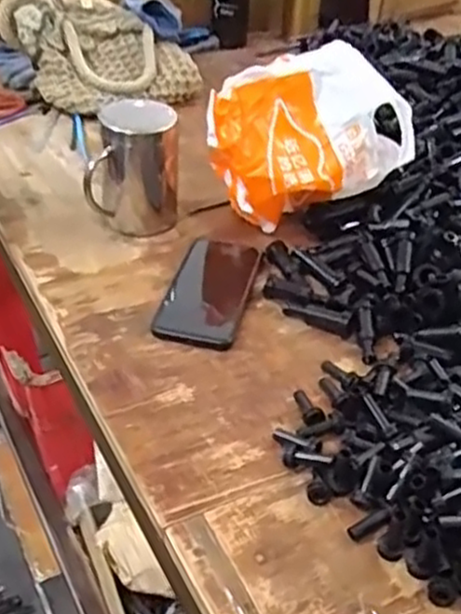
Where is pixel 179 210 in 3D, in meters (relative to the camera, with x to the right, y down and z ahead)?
(-0.056, -0.106, 0.810)

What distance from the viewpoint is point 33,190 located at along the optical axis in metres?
0.843

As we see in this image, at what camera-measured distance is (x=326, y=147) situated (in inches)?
28.80

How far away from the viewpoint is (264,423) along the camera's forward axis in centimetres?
57.7

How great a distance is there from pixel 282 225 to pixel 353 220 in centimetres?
7.7

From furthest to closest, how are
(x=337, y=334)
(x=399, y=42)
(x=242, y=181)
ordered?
(x=399, y=42)
(x=242, y=181)
(x=337, y=334)

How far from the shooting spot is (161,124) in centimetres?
72.3

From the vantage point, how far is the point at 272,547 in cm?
48.6

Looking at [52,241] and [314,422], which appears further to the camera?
[52,241]

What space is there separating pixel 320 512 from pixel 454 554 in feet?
0.310

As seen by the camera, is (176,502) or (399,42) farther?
(399,42)

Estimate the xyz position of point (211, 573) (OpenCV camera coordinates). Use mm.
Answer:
(-12, 173, 471)

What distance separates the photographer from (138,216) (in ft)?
2.573

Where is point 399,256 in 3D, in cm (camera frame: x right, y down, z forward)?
(16.3, -4.8, 70.5)

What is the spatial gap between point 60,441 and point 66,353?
57.5cm

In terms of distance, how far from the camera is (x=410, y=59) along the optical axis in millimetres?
1045

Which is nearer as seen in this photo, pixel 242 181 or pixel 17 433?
pixel 242 181

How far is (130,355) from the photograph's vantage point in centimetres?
62.5

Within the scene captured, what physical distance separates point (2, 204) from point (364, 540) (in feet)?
1.739

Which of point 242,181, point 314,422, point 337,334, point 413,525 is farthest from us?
point 242,181

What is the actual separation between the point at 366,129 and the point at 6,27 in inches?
21.90

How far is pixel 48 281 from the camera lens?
0.708 meters

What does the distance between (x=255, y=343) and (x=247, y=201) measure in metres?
0.177
